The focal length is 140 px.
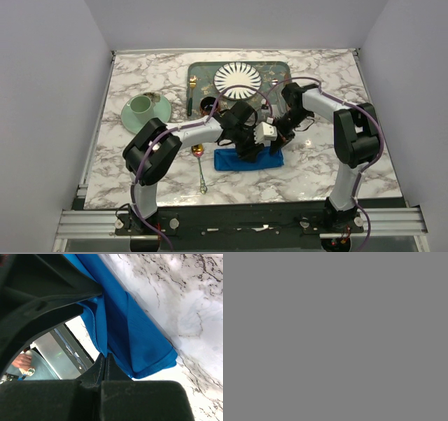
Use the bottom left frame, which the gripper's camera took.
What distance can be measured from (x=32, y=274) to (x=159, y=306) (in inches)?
4.27

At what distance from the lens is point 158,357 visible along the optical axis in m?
0.142

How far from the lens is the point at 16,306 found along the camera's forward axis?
0.260 feet

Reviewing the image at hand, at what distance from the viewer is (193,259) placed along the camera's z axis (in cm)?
9.2

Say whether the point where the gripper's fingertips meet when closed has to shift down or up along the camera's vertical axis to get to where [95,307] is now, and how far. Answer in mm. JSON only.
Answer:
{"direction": "up", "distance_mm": 53}

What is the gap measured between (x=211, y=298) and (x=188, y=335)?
1.49 inches

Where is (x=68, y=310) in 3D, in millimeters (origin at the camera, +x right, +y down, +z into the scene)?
(-53, -34, 166)

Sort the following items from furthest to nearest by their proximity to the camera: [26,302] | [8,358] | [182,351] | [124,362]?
[124,362]
[182,351]
[8,358]
[26,302]

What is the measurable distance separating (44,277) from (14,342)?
6.3 centimetres

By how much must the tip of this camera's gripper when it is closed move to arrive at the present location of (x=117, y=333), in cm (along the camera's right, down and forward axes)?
(1.1, -2.5, 0.9)

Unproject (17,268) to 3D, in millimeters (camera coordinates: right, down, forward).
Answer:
(-66, -49, 94)

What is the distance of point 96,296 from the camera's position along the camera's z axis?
5.75 inches

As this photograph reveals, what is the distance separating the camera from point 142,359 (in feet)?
0.496

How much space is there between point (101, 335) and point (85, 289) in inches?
1.84

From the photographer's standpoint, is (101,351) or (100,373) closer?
(100,373)

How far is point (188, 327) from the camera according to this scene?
119mm

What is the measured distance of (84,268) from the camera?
14.9 centimetres

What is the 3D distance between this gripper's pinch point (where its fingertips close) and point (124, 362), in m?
0.026

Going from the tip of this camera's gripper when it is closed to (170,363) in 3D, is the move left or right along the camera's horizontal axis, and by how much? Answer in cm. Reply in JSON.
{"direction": "right", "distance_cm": 6.6}

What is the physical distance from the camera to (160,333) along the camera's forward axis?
136 mm

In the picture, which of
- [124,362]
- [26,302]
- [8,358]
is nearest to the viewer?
[26,302]

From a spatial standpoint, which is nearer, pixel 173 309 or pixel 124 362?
pixel 173 309

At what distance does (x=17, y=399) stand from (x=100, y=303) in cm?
12.5

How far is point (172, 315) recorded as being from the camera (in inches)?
4.88

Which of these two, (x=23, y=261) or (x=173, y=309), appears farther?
(x=173, y=309)

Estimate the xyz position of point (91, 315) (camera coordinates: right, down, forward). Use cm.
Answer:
(-2.8, -3.0, 17.7)

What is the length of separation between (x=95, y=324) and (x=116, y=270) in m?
0.059
